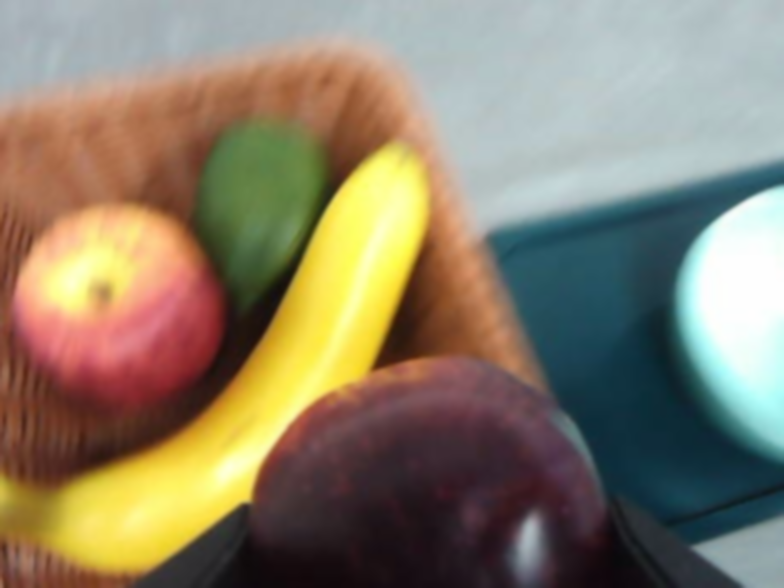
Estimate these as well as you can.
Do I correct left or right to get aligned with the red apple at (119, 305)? Left
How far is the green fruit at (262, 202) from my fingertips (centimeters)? 20.3 cm
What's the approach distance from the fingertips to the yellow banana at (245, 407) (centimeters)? 14.7 cm
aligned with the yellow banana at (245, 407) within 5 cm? Nope
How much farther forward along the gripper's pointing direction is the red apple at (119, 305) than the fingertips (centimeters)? 14.6 cm
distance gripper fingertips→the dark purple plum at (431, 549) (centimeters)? 2.9 cm
